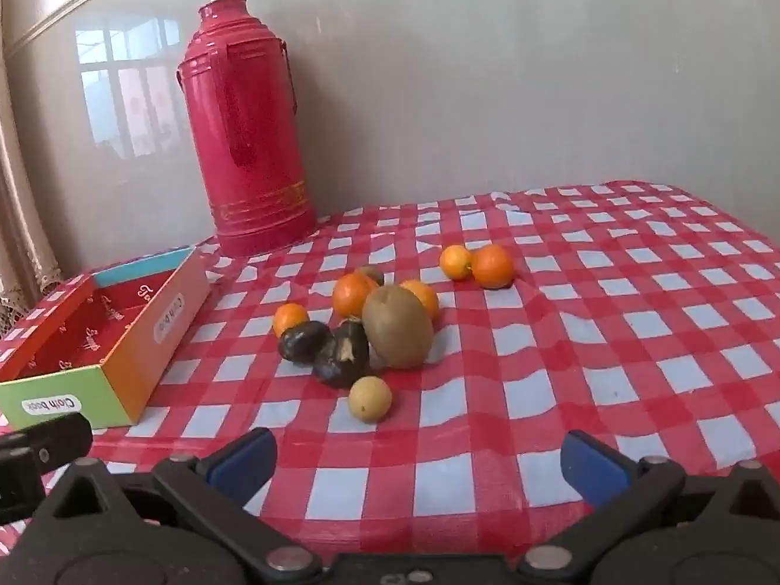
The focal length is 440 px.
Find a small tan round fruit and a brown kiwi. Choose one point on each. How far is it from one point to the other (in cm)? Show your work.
Small tan round fruit: pixel (371, 396), depth ≈ 24.9 cm
Brown kiwi: pixel (397, 324), depth ≈ 27.2 cm
Offset across the image ≈ 4.4 cm
Depth offset = 27.2 − 24.9 = 2.3 cm
Distance = √(offset across the image² + depth offset²) = √(4.4² + 2.3²) = 5.0 cm
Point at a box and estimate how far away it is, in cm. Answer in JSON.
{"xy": [112, 361], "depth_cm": 25.8}
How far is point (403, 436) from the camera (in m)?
0.244
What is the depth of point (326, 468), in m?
0.229
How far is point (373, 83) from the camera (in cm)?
57.0
